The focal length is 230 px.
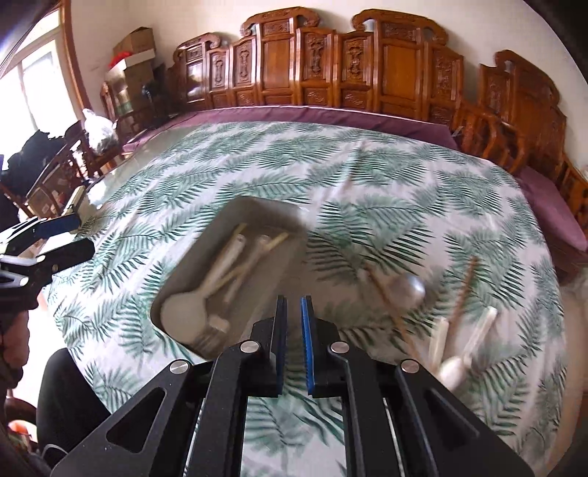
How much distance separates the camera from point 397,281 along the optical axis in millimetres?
262

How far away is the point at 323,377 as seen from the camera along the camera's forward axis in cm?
7.0

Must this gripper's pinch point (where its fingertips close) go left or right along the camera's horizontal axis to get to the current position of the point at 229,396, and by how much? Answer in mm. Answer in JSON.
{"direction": "left", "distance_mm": 20}

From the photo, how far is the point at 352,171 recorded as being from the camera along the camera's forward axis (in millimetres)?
425

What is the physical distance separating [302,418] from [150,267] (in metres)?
0.309

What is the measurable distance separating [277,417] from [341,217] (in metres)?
0.286

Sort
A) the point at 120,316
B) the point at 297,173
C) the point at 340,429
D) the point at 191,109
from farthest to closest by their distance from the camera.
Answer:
1. the point at 191,109
2. the point at 297,173
3. the point at 120,316
4. the point at 340,429

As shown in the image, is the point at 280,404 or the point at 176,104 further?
the point at 176,104

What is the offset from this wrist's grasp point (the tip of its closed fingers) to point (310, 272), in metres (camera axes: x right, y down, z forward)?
(0.021, -0.005, 0.156)

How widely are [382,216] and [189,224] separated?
0.325 m

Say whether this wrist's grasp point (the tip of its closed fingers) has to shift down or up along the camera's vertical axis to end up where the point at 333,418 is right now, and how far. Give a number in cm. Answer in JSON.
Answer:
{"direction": "down", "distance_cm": 13.0}

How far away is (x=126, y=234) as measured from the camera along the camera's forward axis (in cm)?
37.6

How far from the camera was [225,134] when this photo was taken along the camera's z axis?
24.86 inches

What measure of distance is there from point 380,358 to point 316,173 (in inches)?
13.71

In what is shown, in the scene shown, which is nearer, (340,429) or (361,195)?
(340,429)

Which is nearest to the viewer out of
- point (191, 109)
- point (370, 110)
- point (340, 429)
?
point (340, 429)

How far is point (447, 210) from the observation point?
33.6 cm

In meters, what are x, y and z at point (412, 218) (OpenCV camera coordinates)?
(0.196, -0.048, 0.330)

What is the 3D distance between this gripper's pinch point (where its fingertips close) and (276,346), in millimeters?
47

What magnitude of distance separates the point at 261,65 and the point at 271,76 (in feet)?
0.358

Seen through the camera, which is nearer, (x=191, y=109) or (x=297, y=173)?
(x=297, y=173)

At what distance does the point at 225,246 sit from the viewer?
1.048ft

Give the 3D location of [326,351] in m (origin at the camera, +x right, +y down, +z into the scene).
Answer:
(0.013, 0.041, 0.082)

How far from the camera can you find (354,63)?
881 mm

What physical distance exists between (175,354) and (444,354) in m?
0.315

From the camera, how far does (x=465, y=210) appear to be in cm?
33.3

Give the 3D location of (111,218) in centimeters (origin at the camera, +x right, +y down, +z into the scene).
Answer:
(-44.8, -7.2, 42.5)
